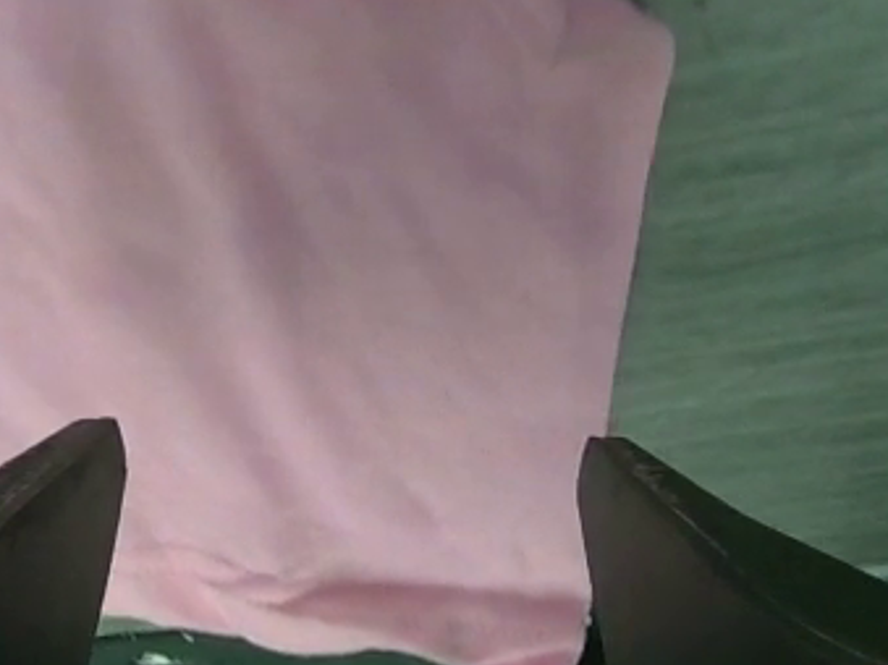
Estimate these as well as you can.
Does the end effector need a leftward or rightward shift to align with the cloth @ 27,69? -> left
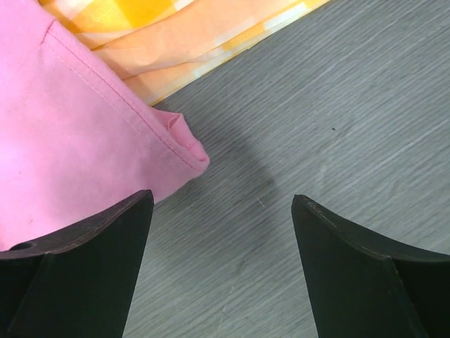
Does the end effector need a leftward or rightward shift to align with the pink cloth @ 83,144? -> left
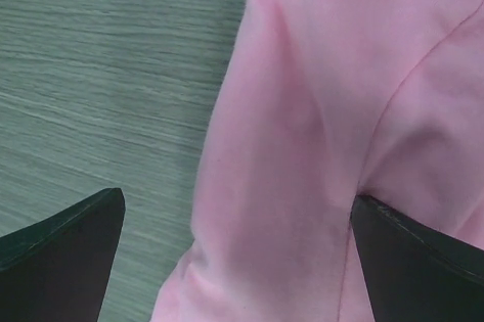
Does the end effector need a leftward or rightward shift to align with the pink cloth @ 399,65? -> right
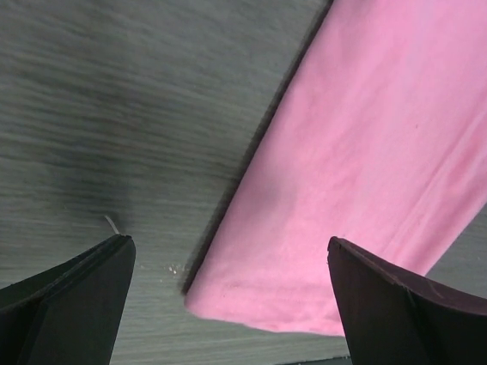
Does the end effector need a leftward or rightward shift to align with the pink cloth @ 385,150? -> right
